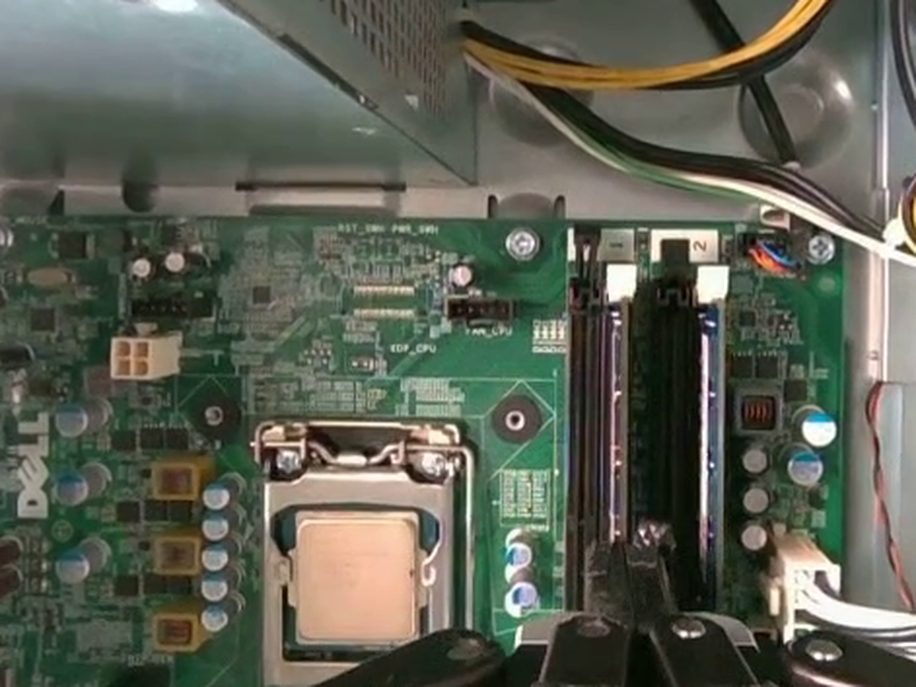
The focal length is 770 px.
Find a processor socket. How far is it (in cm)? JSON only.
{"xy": [356, 567], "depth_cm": 18.4}
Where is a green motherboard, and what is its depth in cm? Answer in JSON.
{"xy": [345, 304], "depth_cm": 19.0}
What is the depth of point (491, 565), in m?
0.188
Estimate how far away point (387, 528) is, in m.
0.184
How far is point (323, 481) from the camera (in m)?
0.185
